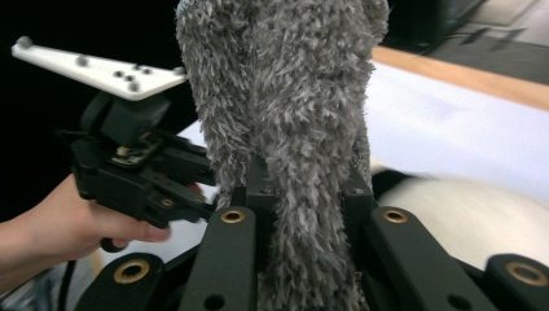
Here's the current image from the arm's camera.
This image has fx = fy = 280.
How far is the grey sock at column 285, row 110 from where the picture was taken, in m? 0.079 m
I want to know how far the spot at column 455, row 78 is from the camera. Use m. 0.397 m
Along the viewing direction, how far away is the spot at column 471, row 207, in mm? 266 mm
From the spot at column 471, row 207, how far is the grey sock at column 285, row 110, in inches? 10.7 in
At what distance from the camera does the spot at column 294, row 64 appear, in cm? 7.8 cm
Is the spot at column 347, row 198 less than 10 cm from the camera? yes
